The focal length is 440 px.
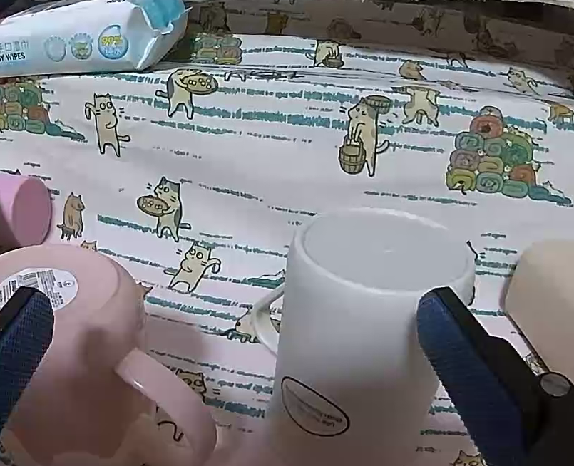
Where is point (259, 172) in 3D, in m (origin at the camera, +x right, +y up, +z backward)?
(-0.020, 0.044, -0.315)

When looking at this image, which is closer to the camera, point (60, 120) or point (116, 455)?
point (116, 455)

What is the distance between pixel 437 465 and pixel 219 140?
0.25m

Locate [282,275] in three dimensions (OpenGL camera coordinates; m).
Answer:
(-0.003, -0.033, -0.343)

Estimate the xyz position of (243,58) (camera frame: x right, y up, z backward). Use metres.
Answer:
(-0.037, 0.155, -0.367)

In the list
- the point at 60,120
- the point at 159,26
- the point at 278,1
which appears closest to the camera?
the point at 159,26

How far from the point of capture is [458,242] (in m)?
0.18

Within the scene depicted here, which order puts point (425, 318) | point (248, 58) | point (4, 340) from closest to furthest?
point (4, 340)
point (425, 318)
point (248, 58)

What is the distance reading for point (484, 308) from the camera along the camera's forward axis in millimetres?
317

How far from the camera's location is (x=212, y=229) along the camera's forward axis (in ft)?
1.13

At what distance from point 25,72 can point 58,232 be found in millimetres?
148

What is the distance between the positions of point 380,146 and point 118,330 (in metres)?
0.22

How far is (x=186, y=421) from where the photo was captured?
5.76 inches

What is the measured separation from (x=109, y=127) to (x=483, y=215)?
297 mm

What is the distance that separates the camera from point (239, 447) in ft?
0.66

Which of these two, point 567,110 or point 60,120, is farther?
point 60,120

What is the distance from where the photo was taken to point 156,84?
0.30 metres

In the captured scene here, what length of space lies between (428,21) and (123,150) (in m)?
0.33

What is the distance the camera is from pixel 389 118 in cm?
29.1

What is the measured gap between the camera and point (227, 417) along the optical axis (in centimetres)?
22.0

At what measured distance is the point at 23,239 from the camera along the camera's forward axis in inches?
12.61

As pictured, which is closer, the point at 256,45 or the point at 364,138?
the point at 364,138

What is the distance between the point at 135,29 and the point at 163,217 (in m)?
0.15
